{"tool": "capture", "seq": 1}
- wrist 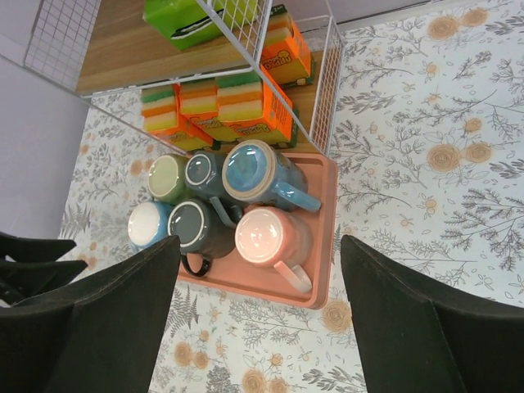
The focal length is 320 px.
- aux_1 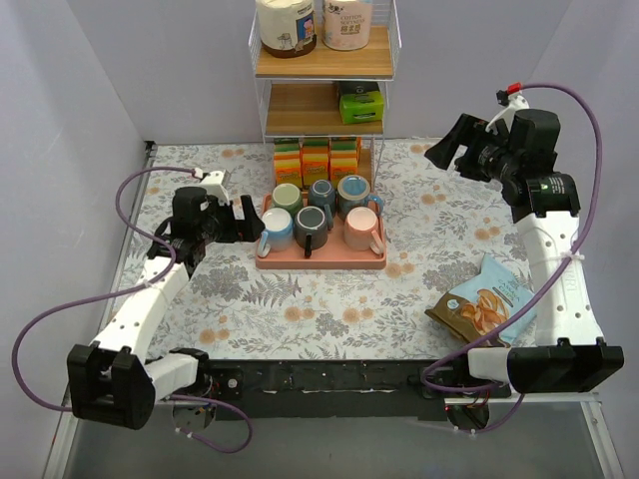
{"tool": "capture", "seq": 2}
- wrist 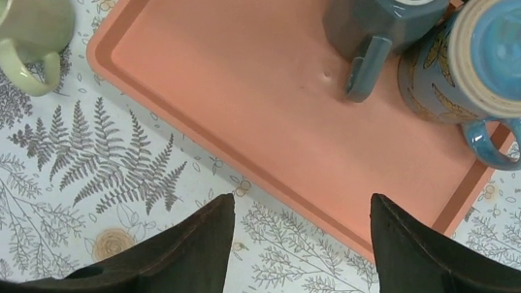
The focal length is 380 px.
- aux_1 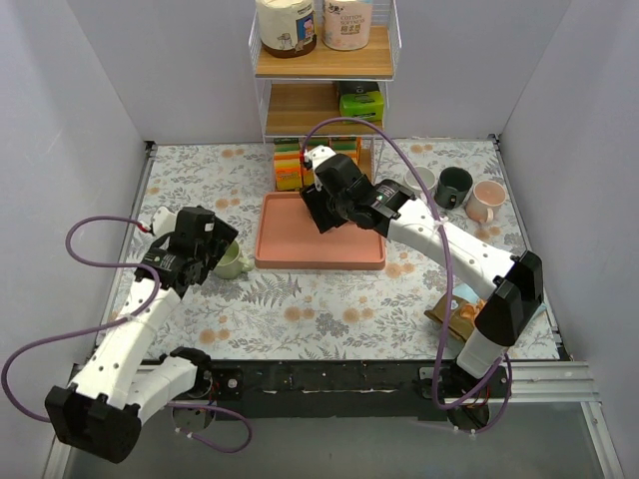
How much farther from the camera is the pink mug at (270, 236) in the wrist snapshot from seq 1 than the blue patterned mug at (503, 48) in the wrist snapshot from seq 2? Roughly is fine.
19 centimetres.
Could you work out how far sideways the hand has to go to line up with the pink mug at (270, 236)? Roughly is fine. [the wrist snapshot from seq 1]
Right: 1 centimetre.
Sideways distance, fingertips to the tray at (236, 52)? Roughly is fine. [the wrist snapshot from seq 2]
Left: 6 centimetres.
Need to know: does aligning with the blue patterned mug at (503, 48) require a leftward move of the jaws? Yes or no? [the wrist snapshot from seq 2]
No.
